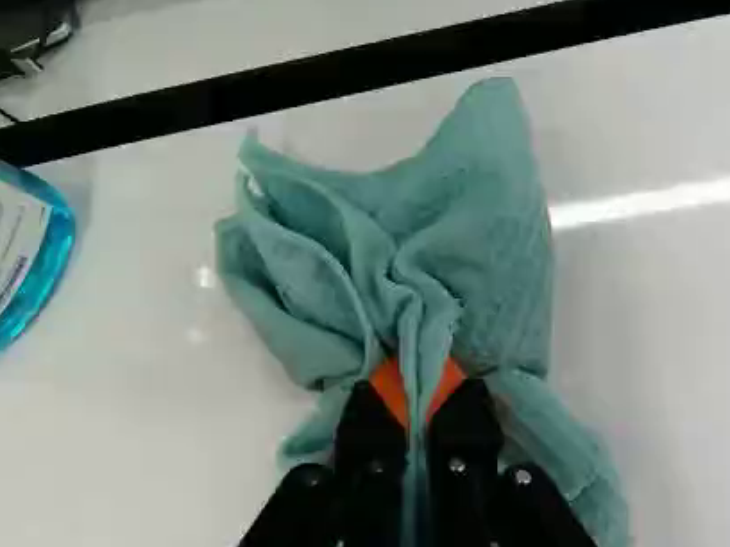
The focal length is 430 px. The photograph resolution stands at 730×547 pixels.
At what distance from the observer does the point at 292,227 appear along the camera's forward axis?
19.1 centimetres

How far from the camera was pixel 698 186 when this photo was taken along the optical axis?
20.5 centimetres

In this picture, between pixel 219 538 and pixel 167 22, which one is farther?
pixel 167 22

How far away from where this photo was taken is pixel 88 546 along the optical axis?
221mm

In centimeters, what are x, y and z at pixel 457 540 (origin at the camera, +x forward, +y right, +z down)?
(10.0, 2.3, 6.6)

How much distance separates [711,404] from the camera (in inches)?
7.11

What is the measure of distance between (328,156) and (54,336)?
0.18m

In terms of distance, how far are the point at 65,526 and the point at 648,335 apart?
30.8 cm

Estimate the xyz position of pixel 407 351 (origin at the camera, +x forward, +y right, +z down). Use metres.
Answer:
(0.140, 0.014, 0.026)

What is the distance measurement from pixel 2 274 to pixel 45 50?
6.01 inches

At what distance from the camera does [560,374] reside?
197 millimetres

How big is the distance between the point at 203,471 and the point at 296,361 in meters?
0.09

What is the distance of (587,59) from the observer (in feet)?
0.76

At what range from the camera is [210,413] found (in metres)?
0.23

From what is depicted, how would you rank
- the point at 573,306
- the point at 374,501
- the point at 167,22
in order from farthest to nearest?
1. the point at 167,22
2. the point at 573,306
3. the point at 374,501

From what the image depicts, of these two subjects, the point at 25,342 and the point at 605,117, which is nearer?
the point at 605,117

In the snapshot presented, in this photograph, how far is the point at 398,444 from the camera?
122mm

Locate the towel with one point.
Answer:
(496, 252)
